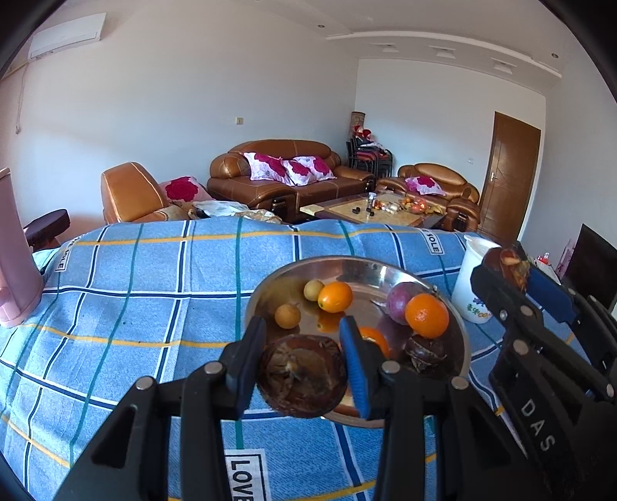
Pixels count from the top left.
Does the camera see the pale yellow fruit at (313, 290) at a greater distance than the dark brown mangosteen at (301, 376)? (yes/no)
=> Yes.
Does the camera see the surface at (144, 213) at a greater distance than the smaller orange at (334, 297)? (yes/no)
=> Yes.
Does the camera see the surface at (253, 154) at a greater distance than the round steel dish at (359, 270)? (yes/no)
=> Yes.
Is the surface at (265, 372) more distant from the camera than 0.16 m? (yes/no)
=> No.
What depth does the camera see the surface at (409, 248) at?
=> ~34.7 cm.
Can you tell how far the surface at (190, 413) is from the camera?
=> ~5.1 cm.
